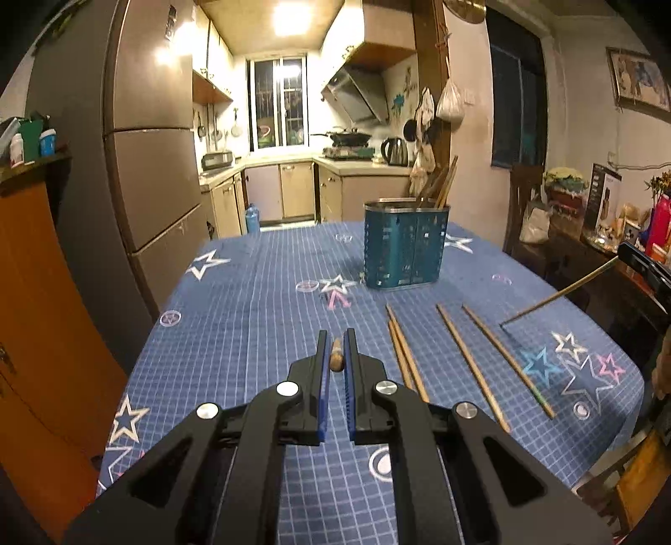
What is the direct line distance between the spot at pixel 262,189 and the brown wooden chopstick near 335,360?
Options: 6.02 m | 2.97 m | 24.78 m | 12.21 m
2.97 m
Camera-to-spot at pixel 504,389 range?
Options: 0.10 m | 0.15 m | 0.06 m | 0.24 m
0.24 m
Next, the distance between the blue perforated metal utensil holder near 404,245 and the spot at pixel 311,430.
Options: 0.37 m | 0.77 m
0.37 m
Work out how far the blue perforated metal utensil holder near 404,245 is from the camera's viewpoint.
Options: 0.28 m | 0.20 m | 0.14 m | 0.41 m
0.41 m
